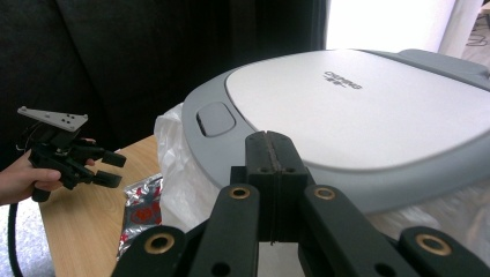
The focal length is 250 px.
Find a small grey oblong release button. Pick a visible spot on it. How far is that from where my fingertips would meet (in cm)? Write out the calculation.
Where the fingertips would meet: pixel (264, 152), depth ≈ 11.2 cm
Small grey oblong release button: pixel (215, 119), depth ≈ 16.3 cm
Forward = object depth - fingertip depth = 16.3 - 11.2 = 5.1 cm
Right of the fingertips ≈ -2.8 cm
Down from the fingertips ≈ -1.9 cm
Distance = √(forward² + right² + down²) = √(5.1² + (-2.8)² + (-1.9)²) = 6.1 cm
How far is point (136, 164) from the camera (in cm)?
54.2
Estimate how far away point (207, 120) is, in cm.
16.5
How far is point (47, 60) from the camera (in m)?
1.008
